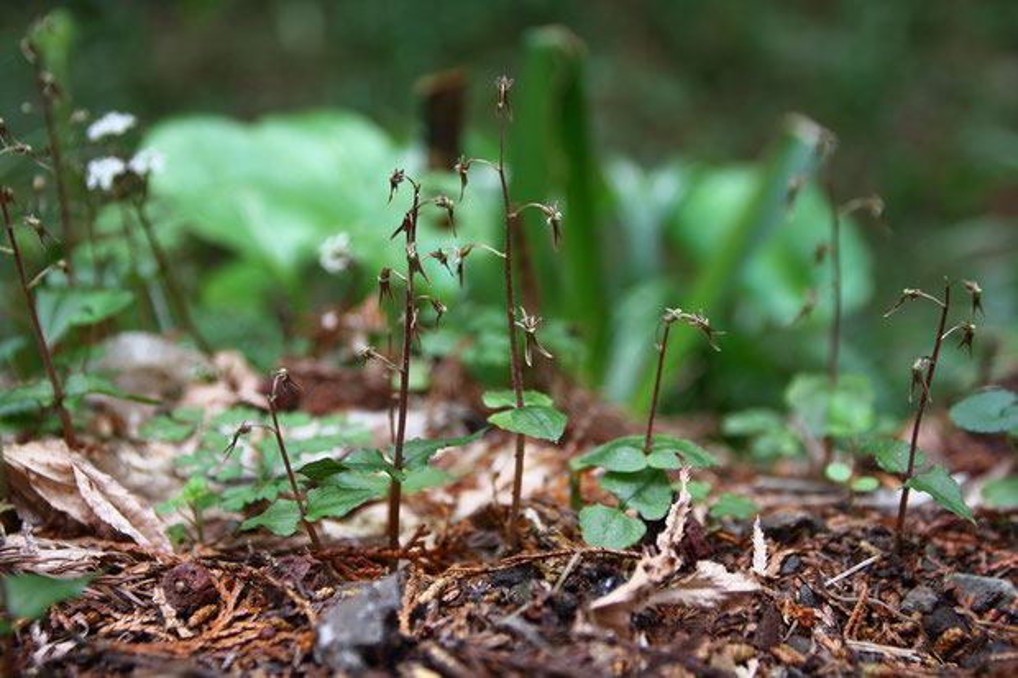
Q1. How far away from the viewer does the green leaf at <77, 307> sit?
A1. 11.8 inches.

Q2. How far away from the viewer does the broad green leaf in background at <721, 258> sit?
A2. 19.4 inches.

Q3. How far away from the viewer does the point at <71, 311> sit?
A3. 11.8 inches.

